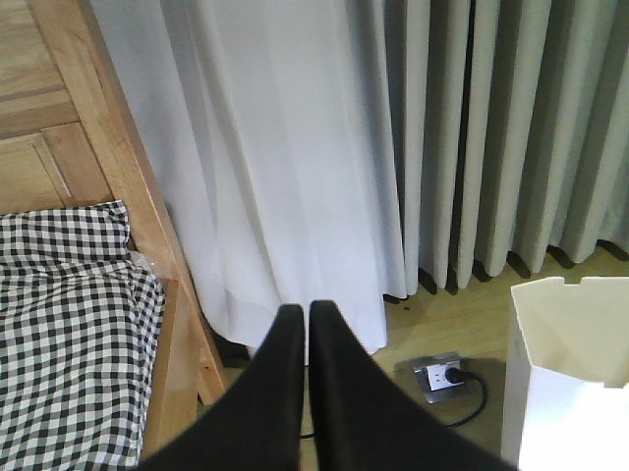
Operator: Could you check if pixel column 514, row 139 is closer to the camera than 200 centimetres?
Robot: yep
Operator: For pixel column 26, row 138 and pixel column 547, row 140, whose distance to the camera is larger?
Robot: Pixel column 547, row 140 is the more distant one.
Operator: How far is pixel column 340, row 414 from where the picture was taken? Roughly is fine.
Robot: Roughly 7 centimetres from the viewpoint.
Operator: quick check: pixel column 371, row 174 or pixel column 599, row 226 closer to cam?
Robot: Pixel column 371, row 174, by the look of it.
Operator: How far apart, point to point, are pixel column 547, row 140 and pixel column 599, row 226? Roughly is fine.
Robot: Around 35 centimetres.
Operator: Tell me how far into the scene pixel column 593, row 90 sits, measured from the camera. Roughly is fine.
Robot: Roughly 116 centimetres from the viewpoint.
